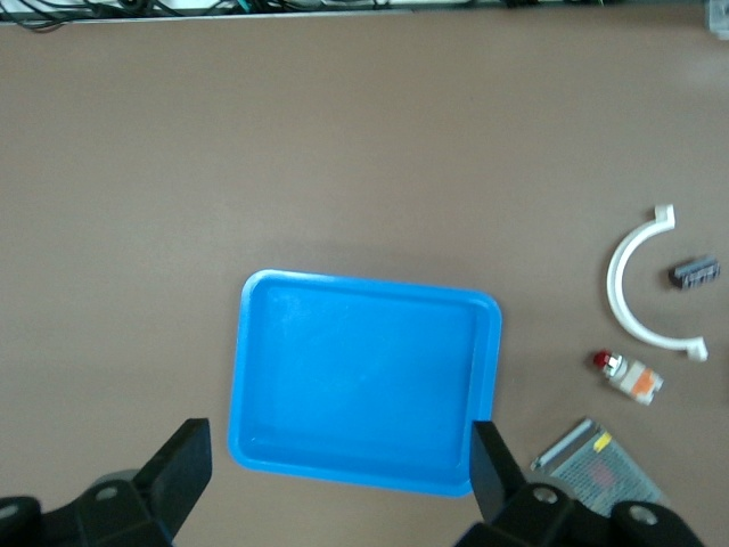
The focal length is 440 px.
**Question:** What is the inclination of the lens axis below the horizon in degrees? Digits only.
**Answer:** 87

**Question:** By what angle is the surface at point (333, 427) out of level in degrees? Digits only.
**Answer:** 0

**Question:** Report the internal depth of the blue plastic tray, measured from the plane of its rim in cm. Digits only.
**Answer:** 3

